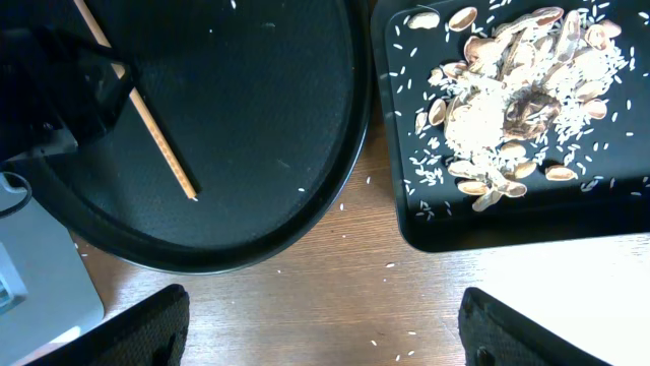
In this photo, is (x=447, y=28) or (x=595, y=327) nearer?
(x=447, y=28)

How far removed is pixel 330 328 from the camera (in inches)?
13.15

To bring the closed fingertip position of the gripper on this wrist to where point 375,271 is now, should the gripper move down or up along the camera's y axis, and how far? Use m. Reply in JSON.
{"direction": "down", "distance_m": 0.048}

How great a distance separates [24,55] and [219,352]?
1.076ft

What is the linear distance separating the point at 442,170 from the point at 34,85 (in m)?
0.270

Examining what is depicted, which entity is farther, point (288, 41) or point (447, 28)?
point (288, 41)

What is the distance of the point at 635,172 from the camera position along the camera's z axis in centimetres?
24.5

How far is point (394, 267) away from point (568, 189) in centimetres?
15.3

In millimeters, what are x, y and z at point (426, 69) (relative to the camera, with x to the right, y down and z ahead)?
(79, -85, 249)

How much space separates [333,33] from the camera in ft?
0.826

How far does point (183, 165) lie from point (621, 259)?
384 mm

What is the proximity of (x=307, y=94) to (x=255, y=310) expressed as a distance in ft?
0.743

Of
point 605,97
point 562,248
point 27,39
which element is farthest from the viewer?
point 562,248

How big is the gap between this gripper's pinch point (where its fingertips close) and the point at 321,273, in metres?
0.229

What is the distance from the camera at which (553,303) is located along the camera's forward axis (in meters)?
0.287

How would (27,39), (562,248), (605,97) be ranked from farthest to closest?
(562,248) > (605,97) > (27,39)

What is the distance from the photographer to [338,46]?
0.254 m

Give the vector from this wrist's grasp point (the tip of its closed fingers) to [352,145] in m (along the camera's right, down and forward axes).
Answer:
(0.024, -0.064, 0.167)

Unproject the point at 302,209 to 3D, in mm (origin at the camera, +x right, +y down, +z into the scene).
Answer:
(-18, 24, 294)

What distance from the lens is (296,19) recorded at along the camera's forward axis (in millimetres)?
254

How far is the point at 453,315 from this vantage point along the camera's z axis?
307 millimetres

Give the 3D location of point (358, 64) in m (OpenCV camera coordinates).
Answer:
(0.027, -0.090, 0.252)

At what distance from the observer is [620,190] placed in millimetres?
250

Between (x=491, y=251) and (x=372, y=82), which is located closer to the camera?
(x=372, y=82)

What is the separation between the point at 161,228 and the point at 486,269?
0.310 metres

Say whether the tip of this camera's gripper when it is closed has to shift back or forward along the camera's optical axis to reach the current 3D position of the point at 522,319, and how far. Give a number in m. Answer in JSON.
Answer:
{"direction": "back", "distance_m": 0.023}

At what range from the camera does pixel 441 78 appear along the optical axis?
0.248m
